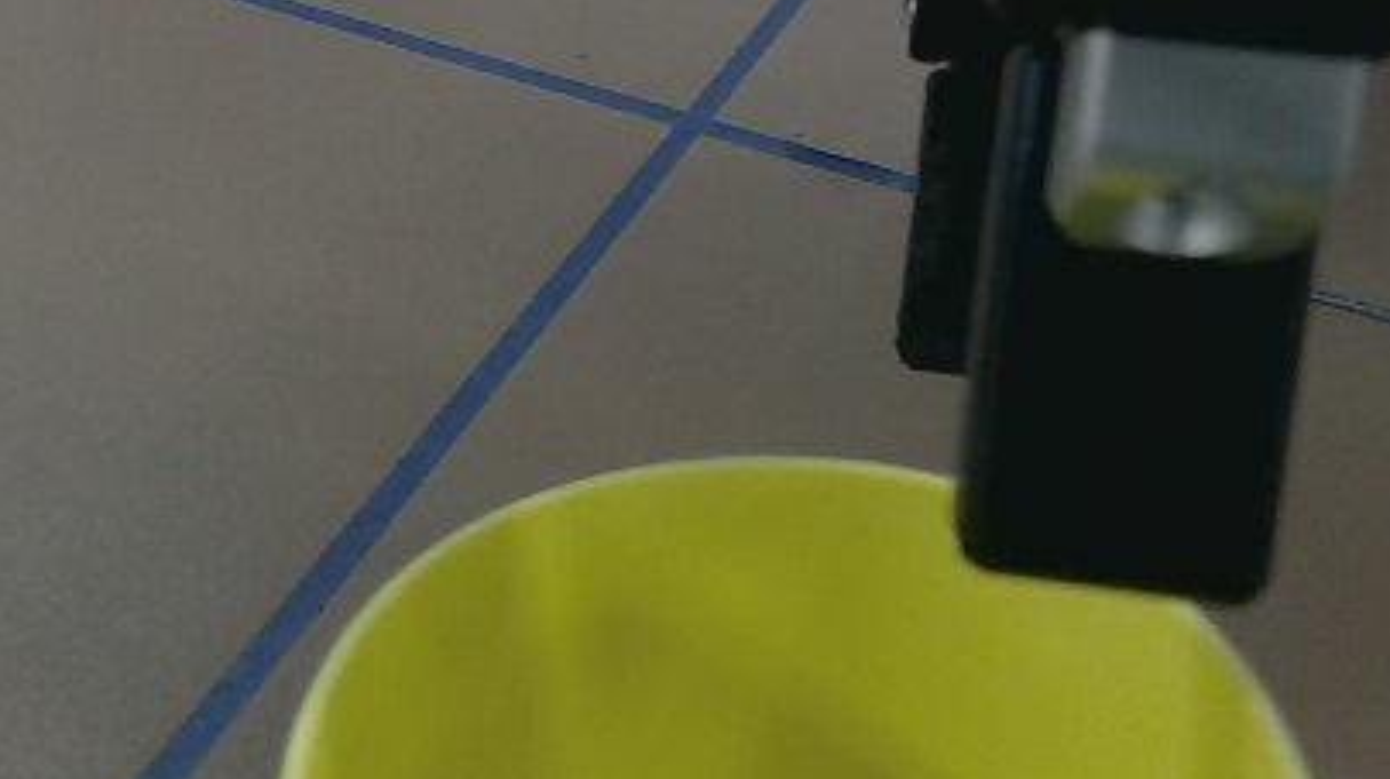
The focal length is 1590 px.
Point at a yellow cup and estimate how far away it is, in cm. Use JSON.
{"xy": [691, 725], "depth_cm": 14.3}
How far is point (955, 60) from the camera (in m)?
0.166
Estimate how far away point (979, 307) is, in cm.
11.2
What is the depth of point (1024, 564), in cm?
10.8
